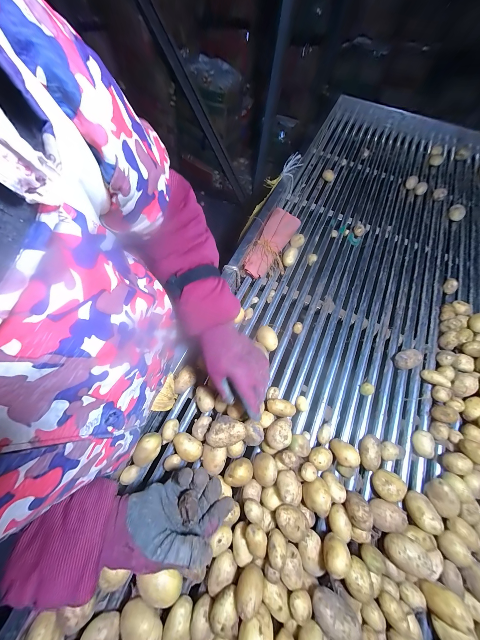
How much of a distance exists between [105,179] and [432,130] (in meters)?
1.296

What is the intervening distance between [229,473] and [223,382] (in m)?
0.168

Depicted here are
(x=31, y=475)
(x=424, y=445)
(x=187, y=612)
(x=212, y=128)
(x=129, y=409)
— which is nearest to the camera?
(x=31, y=475)

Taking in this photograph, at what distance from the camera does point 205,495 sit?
0.988 ft

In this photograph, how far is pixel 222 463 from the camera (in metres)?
0.373

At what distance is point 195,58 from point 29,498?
2.487 meters

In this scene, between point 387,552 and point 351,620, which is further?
point 387,552

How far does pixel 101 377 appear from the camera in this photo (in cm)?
16.4

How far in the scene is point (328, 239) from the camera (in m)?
0.632

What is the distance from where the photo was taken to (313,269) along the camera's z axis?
580 millimetres

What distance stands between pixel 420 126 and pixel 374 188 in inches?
16.99

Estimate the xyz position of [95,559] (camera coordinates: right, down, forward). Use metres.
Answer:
(-0.160, 0.265, 0.229)

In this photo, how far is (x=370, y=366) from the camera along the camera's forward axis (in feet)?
1.599

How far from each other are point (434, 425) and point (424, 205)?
2.338ft

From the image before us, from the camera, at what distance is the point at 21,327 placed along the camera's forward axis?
0.108 m

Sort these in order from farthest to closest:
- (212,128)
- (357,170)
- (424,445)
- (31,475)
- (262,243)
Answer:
(212,128)
(357,170)
(262,243)
(424,445)
(31,475)

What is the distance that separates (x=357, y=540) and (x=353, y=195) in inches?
35.80

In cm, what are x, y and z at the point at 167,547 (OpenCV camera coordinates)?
(-8.5, 26.8, 24.4)

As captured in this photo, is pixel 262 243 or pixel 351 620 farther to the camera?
pixel 262 243

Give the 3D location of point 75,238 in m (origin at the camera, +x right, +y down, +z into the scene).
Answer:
(-0.107, -0.053, 0.135)

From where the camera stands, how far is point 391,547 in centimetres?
32.8

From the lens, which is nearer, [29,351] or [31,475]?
[29,351]

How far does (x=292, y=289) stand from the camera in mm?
555
